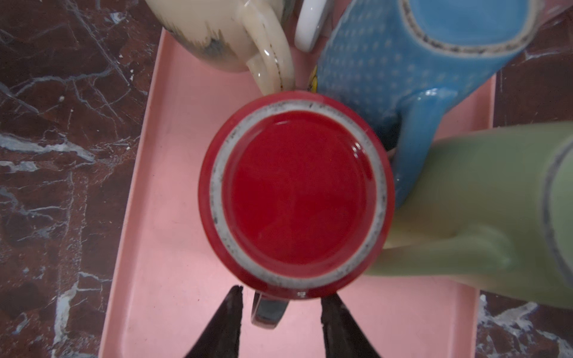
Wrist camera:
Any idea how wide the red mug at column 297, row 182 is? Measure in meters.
Around 0.078 m.

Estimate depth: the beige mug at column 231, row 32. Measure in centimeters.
Around 11.8 cm.

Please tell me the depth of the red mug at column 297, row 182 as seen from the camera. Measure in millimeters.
Around 81 mm.

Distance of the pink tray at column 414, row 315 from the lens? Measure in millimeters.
Around 160 mm.

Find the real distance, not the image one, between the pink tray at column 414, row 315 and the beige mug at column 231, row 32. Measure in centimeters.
Around 23.0 cm.

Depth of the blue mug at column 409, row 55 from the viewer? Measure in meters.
Around 0.072 m.

